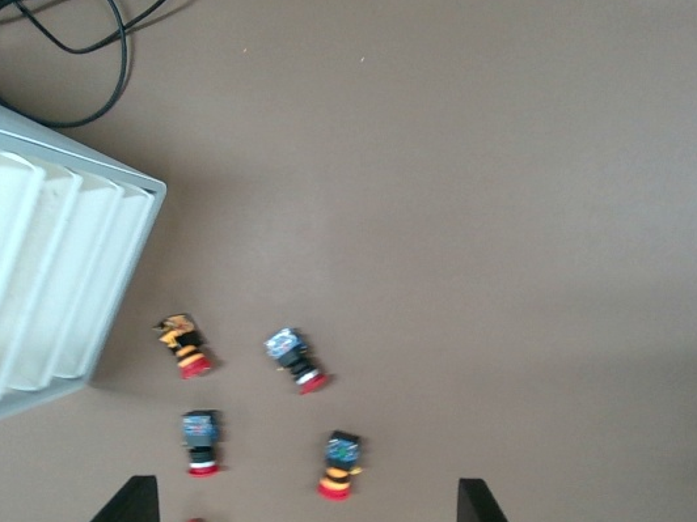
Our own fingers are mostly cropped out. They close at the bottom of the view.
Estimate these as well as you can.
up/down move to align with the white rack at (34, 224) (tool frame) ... 11.8 cm up
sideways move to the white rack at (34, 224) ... 25.7 cm to the left
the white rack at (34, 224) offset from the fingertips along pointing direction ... 28.8 cm
